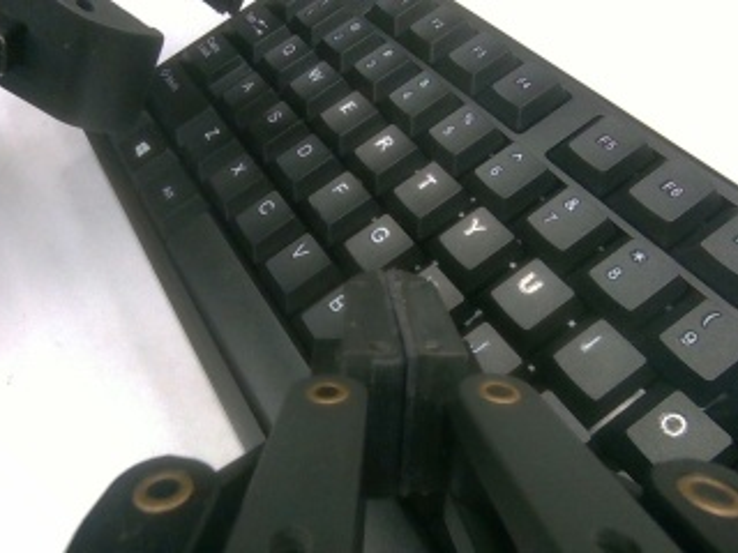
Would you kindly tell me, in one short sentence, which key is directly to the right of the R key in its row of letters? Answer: The T key is directly to the right of the R key.
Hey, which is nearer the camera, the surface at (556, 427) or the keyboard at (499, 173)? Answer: The surface at (556, 427).
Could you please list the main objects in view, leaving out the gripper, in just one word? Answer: Keyboard
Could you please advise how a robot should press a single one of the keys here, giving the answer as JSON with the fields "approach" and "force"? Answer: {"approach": "close the fingers and come straight down onto the centre of the key", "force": "light"}
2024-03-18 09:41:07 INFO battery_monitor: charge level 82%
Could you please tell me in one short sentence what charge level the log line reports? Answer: The log line reports a charge level of 82%.
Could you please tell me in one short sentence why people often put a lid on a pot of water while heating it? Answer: A lid keeps the heat in, so the water boils sooner.
